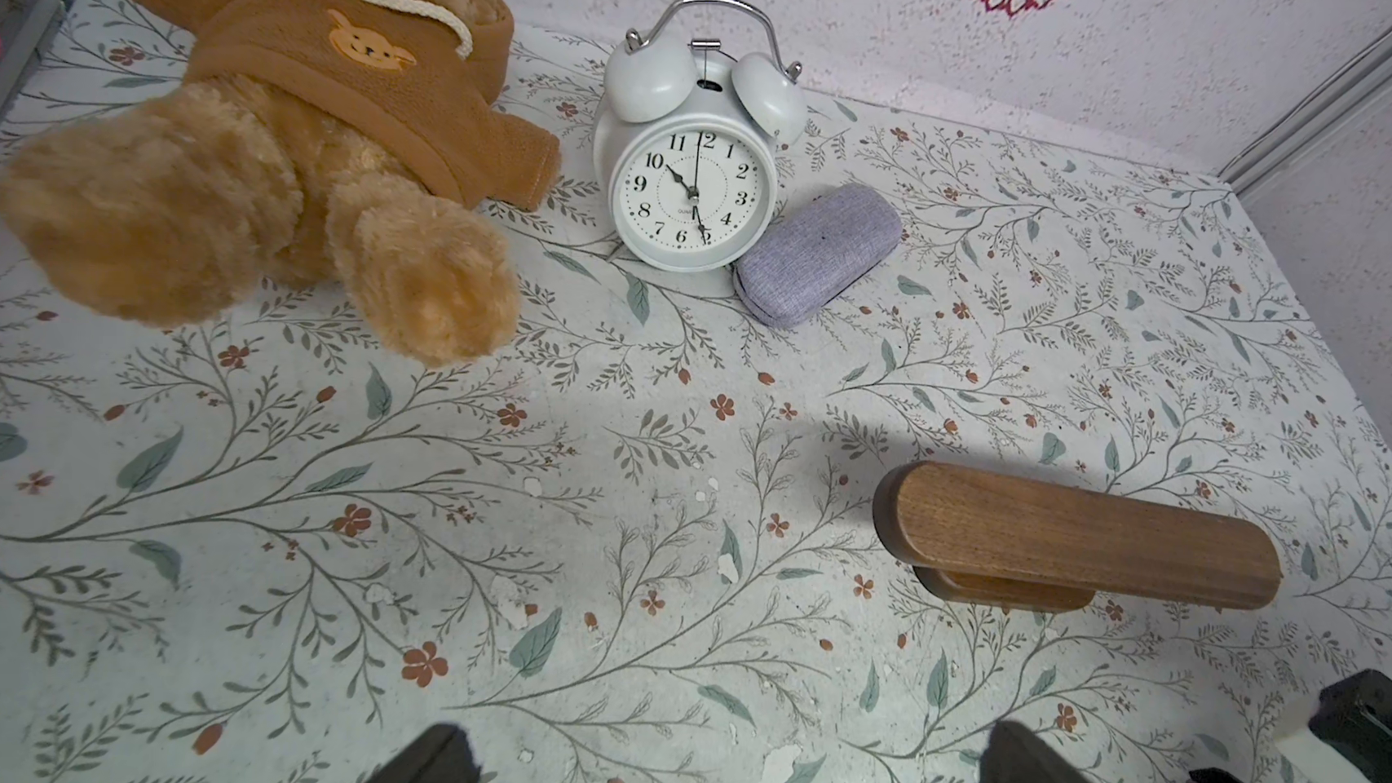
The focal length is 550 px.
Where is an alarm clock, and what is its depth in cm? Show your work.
Pixel: (698, 112)
Opposite edges: (602, 100), (774, 160)
Apparent size = sqrt((774 - 602)^2 + (160 - 100)^2) = 182 px
Physical size: about 9.3 cm
Distance = focal length * physical size / apparent size = 550 * 9.3 / 182 = 28.1 cm
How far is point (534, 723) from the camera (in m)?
0.252
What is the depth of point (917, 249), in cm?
45.1
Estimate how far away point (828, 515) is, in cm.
33.5
